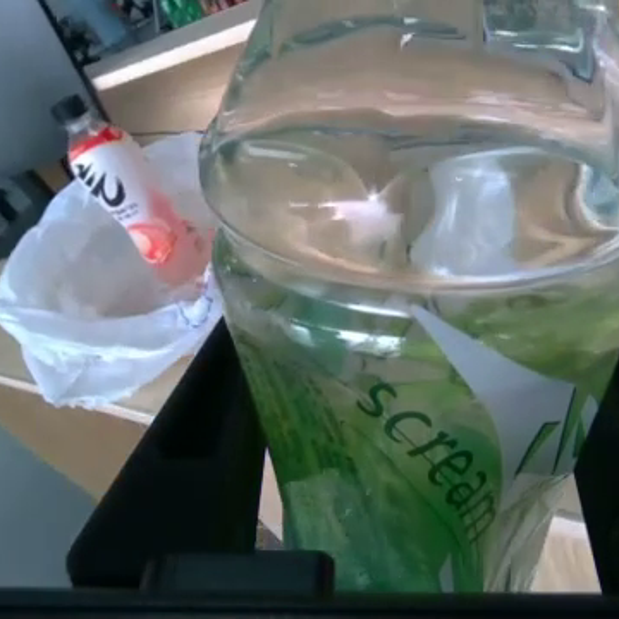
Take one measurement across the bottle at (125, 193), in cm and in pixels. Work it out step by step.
Actual span ≈ 5.9 cm
Edge pixels: (107, 209), (153, 171)
Apparent span = √((153 − 107)² + (209 − 171)²) = 60 px
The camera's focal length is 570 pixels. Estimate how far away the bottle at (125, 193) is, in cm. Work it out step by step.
Depth = focal length × actual span ÷ apparent span = 570 × 5.9 ÷ 60 = 56.0 cm
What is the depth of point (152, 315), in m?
0.527
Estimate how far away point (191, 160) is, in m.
0.635
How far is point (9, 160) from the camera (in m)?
0.896
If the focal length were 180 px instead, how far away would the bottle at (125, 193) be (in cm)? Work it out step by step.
Depth = focal length × actual span ÷ apparent span = 180 × 5.9 ÷ 60 = 17.7 cm
